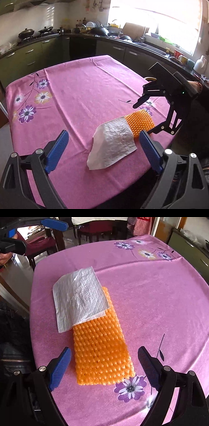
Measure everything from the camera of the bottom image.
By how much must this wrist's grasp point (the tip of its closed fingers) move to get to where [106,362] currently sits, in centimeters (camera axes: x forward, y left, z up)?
(-0.9, -0.3, -1.3)

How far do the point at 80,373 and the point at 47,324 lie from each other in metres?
0.105

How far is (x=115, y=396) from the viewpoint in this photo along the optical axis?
0.116 m

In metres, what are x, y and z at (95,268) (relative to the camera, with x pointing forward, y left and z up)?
(0.215, 0.021, 0.129)

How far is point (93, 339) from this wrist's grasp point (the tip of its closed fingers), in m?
0.020

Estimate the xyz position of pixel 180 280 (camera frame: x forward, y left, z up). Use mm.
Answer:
(217, -231, 127)

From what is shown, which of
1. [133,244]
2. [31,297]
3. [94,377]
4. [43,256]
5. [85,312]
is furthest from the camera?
[43,256]

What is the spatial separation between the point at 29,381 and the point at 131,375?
11.6cm

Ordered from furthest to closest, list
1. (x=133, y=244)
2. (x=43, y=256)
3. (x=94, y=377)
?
(x=43, y=256) > (x=133, y=244) > (x=94, y=377)

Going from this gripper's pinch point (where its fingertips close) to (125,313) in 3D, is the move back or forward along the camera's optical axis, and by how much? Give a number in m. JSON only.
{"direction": "forward", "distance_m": 0.040}

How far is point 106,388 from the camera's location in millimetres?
121

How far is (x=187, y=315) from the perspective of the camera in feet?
0.560

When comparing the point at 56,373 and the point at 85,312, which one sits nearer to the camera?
the point at 56,373

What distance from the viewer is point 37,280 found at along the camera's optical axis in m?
0.205

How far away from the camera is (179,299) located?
0.613 feet

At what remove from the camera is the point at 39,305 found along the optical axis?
0.174 metres

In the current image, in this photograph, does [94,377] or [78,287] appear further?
[78,287]

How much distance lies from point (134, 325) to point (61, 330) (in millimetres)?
121

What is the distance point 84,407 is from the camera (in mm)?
107

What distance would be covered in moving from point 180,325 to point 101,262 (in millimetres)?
237

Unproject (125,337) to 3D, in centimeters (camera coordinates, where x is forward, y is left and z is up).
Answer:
(15.2, -3.4, -2.5)

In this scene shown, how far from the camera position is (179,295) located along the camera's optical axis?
191 millimetres

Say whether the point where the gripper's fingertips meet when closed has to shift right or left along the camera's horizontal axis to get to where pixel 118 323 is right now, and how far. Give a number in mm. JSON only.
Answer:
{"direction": "right", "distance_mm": 22}

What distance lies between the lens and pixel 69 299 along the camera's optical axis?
15.6cm

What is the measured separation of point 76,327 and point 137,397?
14.5 centimetres

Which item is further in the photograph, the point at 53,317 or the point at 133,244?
the point at 133,244

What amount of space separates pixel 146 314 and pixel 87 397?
16.9 centimetres
